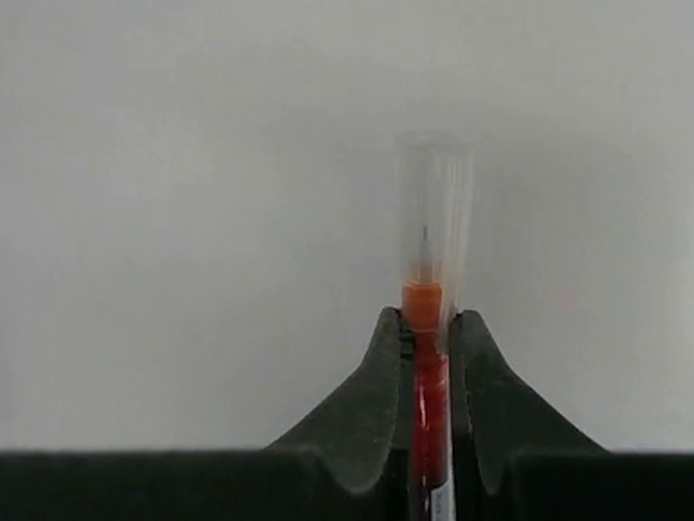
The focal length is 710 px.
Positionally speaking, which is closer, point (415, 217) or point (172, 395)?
point (415, 217)

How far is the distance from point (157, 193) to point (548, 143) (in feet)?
0.579

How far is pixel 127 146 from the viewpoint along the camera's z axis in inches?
13.32

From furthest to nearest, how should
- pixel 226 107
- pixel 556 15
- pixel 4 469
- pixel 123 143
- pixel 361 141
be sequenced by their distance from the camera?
pixel 123 143
pixel 226 107
pixel 361 141
pixel 556 15
pixel 4 469

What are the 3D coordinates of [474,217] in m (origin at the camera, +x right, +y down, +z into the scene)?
(0.050, -0.017, 0.274)

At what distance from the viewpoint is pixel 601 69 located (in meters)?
0.252

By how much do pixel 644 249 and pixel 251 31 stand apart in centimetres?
18.9

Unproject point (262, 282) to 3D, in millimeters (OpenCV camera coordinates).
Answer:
(-35, 9, 312)

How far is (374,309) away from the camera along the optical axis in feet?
0.958

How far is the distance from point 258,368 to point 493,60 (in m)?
0.162

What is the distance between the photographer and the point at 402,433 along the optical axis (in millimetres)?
85

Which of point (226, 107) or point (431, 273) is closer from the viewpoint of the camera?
point (431, 273)

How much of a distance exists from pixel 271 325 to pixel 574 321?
0.127 metres

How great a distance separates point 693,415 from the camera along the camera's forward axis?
9.59 inches

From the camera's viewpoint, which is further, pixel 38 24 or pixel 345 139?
pixel 38 24

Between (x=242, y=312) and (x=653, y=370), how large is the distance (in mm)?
171

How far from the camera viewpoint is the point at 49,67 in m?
0.356

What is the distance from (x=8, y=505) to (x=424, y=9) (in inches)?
10.71

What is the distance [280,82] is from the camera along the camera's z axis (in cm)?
30.6

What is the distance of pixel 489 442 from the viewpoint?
79mm

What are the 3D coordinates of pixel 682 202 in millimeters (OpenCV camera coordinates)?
(121, -21, 242)

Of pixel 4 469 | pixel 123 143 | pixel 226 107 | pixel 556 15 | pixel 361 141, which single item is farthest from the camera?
pixel 123 143

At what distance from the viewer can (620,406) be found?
0.254 meters
